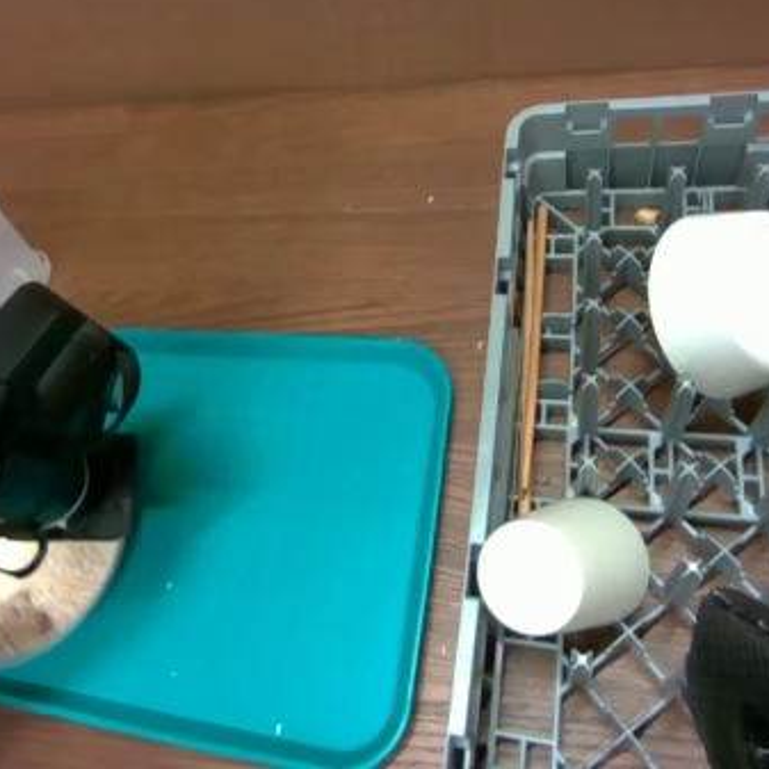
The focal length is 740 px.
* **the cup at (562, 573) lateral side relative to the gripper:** right
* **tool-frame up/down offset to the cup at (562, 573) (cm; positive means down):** 18.1
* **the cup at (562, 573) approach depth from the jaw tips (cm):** 21.9
